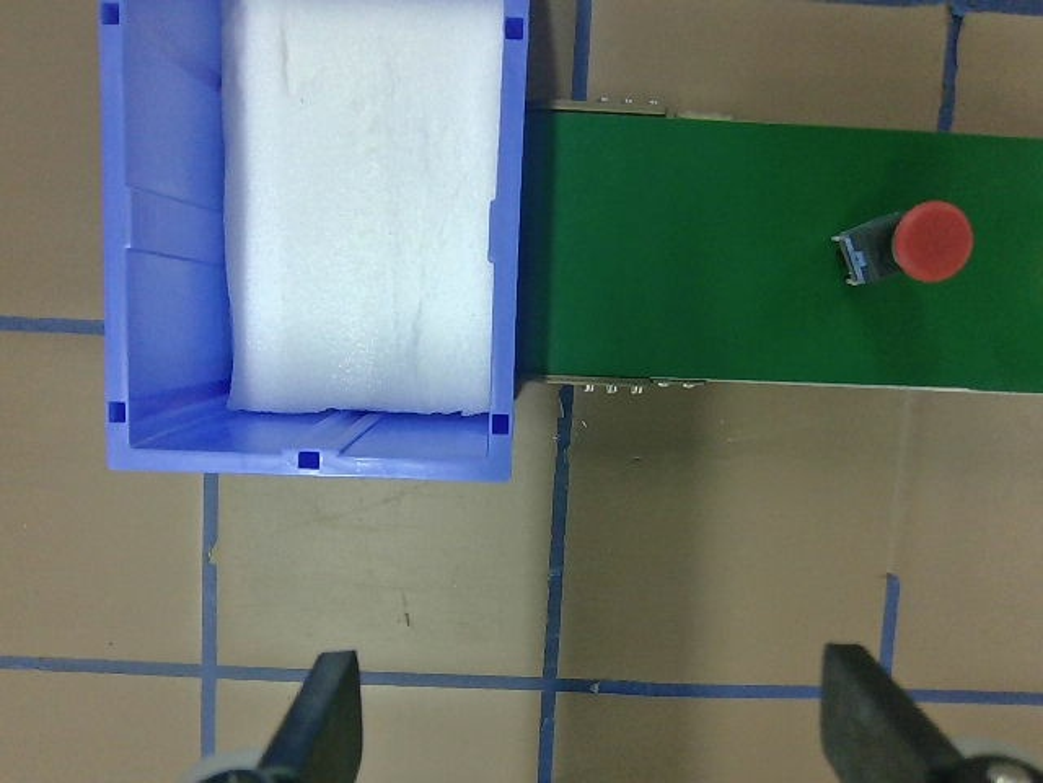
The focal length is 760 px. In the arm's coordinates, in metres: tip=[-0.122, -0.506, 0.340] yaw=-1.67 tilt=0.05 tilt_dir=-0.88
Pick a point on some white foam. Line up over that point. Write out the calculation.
White foam: pixel (364, 101)
Where the gripper would land: (531, 436)
Gap right in the image ≈ -0.099 m
Gap up in the image ≈ 0.212 m
Image right, in the arm's axes = (cos(yaw), sin(yaw)) = (cos(-1.67), sin(-1.67)) = (-0.099, -0.995)
Image up, in the arm's axes = (-sin(yaw), cos(yaw)) = (0.995, -0.099)
Move = gap right × image right + gap up × image up = -0.099 × (-0.099, -0.995) + 0.212 × (0.995, -0.099) = (0.221, 0.078) m
Target = tip + move = (-0.122, -0.506) + (0.221, 0.078) = (0.099, -0.428) m
Distance to move = √(0.221² + 0.078²) = 0.234 m
Lined up before moving (within 0.02 m)? 0.234 ≥ 0.02, so no
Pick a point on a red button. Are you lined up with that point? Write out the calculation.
Red button: pixel (932, 245)
Where the gripper would land: (531, 436)
Gap right in the image ≈ 0.204 m
Gap up in the image ≈ 0.110 m
Image right, in the arm's axes = (cos(yaw), sin(yaw)) = (cos(-1.67), sin(-1.67)) = (-0.099, -0.995)
Image up, in the arm's axes = (-sin(yaw), cos(yaw)) = (0.995, -0.099)
Move = gap right × image right + gap up × image up = 0.204 × (-0.099, -0.995) + 0.110 × (0.995, -0.099) = (0.089, -0.214) m
Target = tip + move = (-0.122, -0.506) + (0.089, -0.214) = (-0.033, -0.720) m
Distance to move = √(0.089² + (-0.214)²) = 0.232 m
Lined up (within 0.02 m)? 0.232 ≥ 0.02, so no
